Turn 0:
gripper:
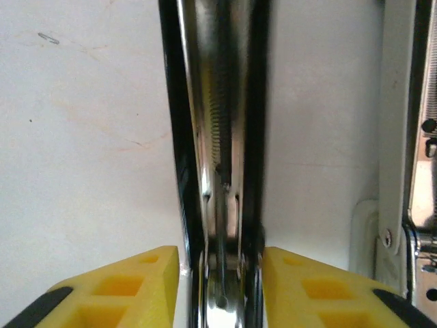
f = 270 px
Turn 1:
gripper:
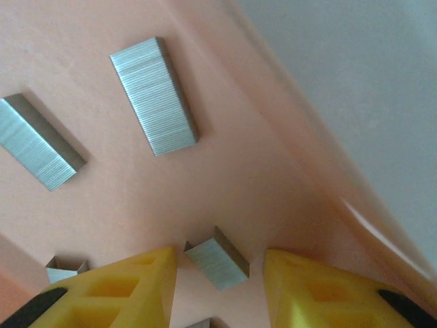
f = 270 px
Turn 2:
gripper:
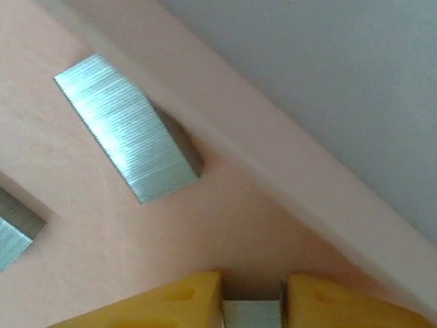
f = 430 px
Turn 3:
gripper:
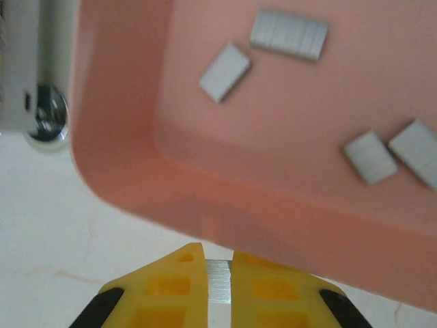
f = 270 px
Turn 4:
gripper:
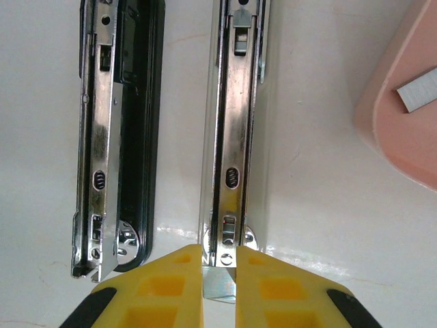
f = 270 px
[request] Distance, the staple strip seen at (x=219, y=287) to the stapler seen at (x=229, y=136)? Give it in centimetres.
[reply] 6.8
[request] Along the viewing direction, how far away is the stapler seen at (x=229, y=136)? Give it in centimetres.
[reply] 11.1
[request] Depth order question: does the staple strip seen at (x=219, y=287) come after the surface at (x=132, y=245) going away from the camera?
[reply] No
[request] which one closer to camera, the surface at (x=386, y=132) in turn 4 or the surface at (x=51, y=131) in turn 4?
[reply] surface at (x=386, y=132) in turn 4
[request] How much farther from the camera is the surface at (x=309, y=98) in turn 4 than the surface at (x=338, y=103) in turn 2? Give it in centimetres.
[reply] 5.8
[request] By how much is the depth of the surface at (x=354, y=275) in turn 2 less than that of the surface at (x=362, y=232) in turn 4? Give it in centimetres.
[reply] 4.7
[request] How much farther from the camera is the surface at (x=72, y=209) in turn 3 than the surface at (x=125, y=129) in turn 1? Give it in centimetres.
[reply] 6.6
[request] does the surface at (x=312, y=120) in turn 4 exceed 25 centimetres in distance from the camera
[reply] No
